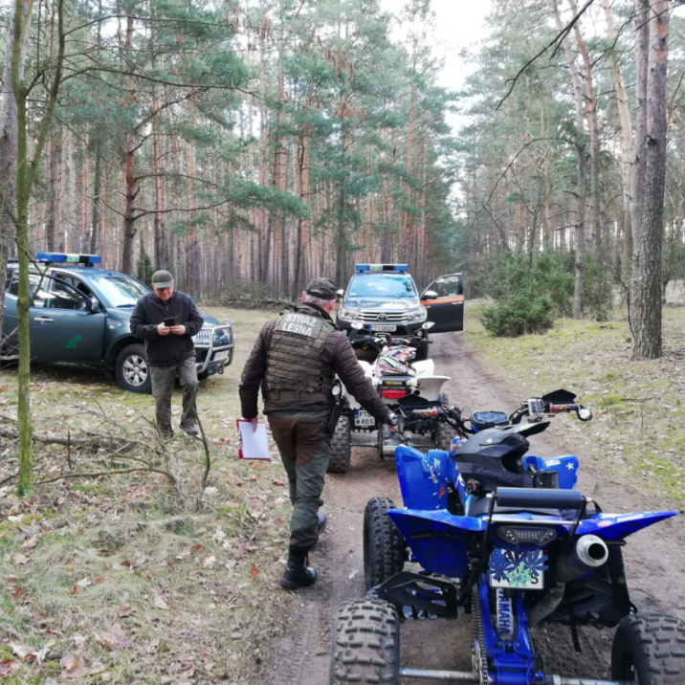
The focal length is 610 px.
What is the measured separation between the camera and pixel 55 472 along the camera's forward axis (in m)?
5.00

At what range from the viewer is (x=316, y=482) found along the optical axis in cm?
394

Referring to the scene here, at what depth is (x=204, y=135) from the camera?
18984 millimetres

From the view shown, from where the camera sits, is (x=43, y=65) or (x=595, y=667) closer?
(x=595, y=667)

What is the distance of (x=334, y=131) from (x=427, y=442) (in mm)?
23321

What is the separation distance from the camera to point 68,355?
9.33 meters

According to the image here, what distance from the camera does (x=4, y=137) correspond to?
4844mm

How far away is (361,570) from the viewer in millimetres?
4301

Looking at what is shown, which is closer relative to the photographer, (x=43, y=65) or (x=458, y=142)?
(x=43, y=65)

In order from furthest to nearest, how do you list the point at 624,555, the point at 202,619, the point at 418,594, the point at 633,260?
the point at 633,260, the point at 624,555, the point at 202,619, the point at 418,594

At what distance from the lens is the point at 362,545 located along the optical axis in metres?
4.76

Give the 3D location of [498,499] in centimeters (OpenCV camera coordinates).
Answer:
(61, 62, 241)

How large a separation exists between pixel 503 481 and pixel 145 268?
25619 mm

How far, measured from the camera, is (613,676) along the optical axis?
100 inches

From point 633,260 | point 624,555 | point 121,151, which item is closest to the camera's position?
point 624,555

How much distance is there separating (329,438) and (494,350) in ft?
39.0

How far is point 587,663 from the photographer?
314 centimetres

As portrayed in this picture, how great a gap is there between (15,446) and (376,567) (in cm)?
355

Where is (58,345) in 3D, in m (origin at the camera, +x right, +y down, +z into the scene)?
(-4.30, 0.05, 9.32)

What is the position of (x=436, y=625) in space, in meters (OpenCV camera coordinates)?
(0.55, 1.64, 3.57)

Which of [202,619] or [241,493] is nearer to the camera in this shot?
[202,619]

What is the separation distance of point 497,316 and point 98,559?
1448 centimetres

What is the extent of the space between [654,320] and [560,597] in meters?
9.06
